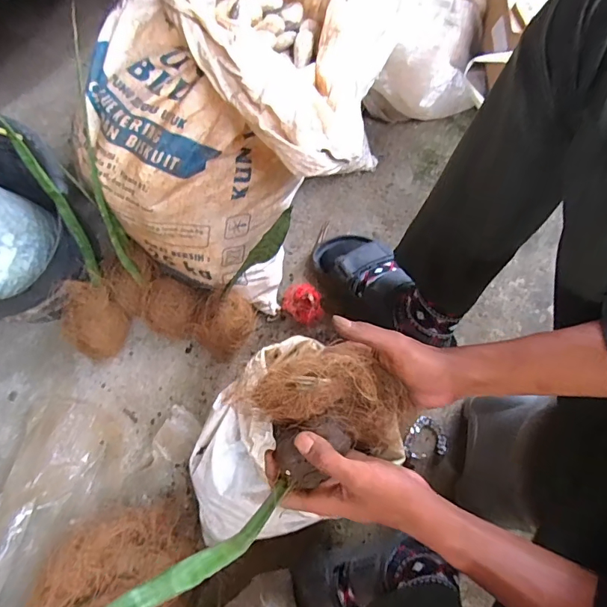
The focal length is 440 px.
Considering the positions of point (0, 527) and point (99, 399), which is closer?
point (0, 527)

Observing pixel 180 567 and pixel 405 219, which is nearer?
pixel 180 567

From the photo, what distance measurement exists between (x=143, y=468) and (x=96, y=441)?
0.267 feet

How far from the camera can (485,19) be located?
768 millimetres

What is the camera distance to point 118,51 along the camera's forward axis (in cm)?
53.9

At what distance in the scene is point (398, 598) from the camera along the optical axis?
45.9 cm

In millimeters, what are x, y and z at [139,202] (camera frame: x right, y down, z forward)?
(-203, -124, 543)

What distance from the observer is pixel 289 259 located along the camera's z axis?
2.399 ft

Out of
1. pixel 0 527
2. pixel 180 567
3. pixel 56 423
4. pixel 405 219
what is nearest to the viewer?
pixel 180 567

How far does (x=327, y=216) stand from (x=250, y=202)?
0.708 feet

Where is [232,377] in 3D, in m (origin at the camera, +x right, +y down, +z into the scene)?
(-0.110, 0.115, 0.683)

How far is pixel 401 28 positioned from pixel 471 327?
0.457m

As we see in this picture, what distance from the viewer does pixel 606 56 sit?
319 millimetres

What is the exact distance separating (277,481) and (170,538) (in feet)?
0.849

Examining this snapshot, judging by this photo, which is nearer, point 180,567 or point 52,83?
point 180,567

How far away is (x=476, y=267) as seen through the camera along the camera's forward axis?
511 mm

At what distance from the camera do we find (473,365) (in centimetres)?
38.5

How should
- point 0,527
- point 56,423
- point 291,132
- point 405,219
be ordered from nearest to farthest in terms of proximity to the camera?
point 291,132, point 0,527, point 56,423, point 405,219

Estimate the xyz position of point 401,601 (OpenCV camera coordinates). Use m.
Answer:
(0.102, 0.309, 0.454)

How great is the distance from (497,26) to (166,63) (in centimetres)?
56.4

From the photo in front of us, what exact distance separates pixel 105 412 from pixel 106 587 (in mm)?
229

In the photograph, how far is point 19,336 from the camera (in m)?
0.685

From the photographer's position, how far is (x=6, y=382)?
26.14 inches
